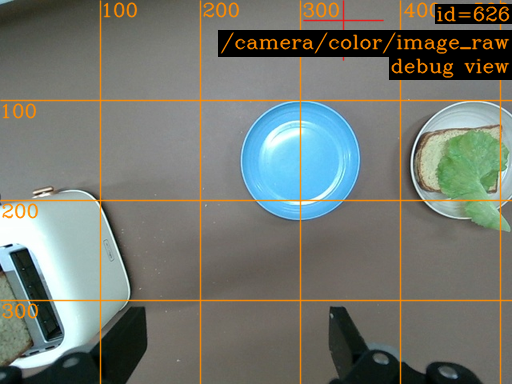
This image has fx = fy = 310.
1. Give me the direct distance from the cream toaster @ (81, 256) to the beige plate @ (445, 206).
0.591 metres
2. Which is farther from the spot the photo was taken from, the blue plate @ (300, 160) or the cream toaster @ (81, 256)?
The blue plate
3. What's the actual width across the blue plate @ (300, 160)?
0.199 metres
